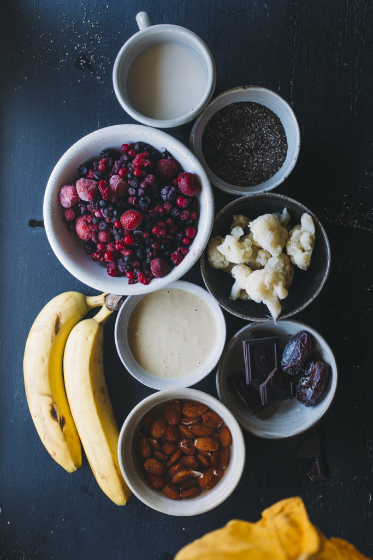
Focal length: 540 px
Please estimate the real-world length of the ripe banana at (x=94, y=403), taking its longest visible dimension. Answer in millimetres. Format: JSON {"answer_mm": 199}
Give me the width of the ripe banana at (x=94, y=403), please. Answer in millimetres. Format: JSON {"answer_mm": 42}
how wide is the white ceramic mug, more than 300 mm? Format: JSON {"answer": false}
